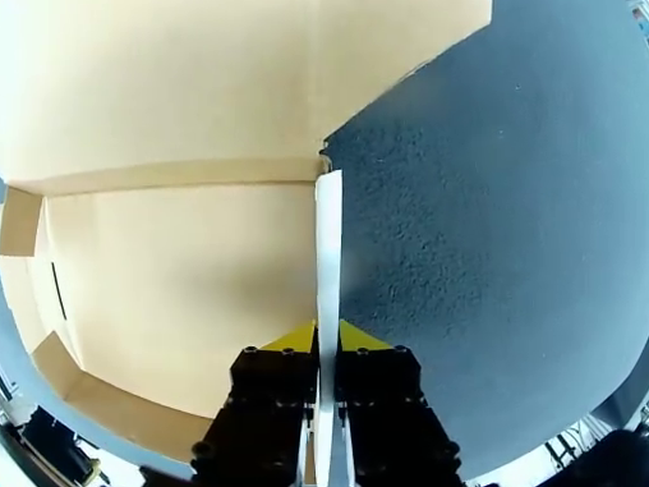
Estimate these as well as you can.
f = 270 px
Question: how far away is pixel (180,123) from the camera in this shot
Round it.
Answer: 4 inches

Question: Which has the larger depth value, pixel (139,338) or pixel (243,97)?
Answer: pixel (139,338)

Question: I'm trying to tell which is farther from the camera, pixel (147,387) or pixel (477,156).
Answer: pixel (147,387)

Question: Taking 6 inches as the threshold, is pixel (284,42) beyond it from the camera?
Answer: no

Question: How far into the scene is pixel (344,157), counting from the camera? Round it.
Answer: 4 inches

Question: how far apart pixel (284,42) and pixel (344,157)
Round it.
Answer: 2 inches

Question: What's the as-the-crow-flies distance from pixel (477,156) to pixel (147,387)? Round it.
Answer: 9 inches

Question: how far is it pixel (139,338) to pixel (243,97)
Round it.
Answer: 5 inches

